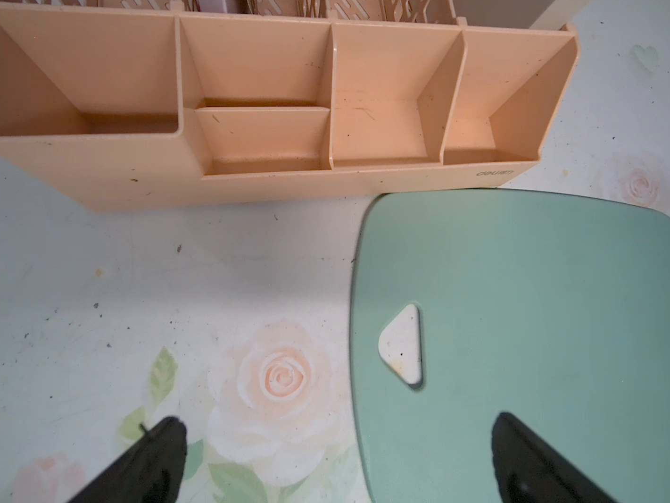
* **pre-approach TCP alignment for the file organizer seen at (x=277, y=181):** 4 centimetres left / 2 centimetres up
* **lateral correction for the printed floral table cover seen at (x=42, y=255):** 20 centimetres left
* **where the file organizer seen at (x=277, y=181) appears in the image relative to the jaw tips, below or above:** above
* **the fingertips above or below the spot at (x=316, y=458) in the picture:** above
